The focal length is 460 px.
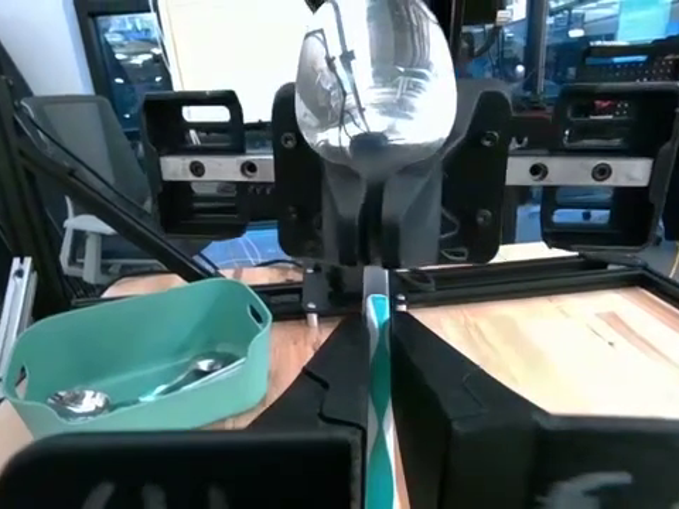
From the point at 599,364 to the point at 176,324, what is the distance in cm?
41.9

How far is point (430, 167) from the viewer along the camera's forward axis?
10.7 cm

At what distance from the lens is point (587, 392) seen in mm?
402

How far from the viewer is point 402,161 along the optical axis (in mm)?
104

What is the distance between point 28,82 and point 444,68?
3427 millimetres

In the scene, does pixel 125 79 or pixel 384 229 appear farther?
pixel 125 79

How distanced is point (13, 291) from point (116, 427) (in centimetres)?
25.6

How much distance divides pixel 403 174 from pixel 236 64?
289.2cm

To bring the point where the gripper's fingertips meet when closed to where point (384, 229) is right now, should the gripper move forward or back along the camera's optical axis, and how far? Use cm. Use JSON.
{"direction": "back", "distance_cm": 1.8}

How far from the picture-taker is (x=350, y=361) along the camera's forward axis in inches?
3.07

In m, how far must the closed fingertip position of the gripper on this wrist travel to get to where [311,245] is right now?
0.057

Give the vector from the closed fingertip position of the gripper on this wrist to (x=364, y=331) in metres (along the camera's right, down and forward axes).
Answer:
(-0.004, -0.003, -0.017)

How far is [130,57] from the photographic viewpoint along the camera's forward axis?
3.048 meters

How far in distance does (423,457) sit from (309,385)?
0.021m

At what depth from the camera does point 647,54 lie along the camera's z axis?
6.278 feet

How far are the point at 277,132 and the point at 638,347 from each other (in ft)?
1.524

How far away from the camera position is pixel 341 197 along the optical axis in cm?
10.0

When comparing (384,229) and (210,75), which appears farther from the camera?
(210,75)

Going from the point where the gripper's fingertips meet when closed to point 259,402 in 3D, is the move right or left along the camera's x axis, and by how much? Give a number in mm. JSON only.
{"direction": "left", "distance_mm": 82}

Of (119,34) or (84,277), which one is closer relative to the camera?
(84,277)

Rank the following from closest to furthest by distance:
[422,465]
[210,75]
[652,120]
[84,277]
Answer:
[422,465]
[652,120]
[84,277]
[210,75]

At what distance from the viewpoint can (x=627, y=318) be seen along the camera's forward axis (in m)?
0.513

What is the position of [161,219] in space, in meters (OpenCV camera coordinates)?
(-0.072, -0.014, 0.185)

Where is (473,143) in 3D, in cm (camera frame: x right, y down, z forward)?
(4.2, -3.5, 14.5)

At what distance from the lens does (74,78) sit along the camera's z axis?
112.96 inches

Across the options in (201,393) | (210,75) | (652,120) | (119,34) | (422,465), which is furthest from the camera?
(119,34)

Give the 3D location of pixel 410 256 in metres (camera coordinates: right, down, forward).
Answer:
(0.015, 0.000, 0.100)
